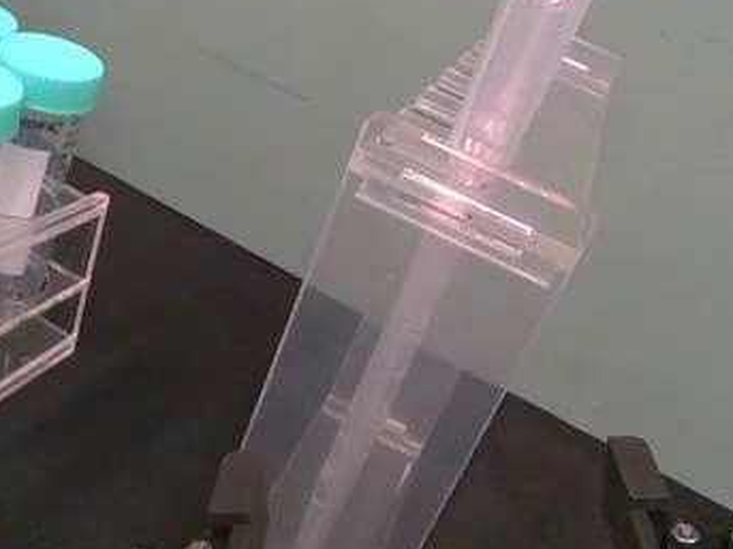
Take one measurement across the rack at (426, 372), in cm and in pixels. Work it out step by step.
Physical size: about 4.4 cm
Edges: (293, 313), (503, 392)
Apparent size = sqrt((503 - 293)^2 + (392 - 313)^2) = 224 px
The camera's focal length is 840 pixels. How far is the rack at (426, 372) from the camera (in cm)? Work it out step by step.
Distance from the camera = focal length * physical size / apparent size = 840 * 4.4 / 224 = 16.5 cm
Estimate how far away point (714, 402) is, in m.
0.68
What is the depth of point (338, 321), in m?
0.16
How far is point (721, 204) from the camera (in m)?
0.62
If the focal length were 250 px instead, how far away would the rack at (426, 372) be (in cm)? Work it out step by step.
Distance from the camera = focal length * physical size / apparent size = 250 * 4.4 / 224 = 4.9 cm
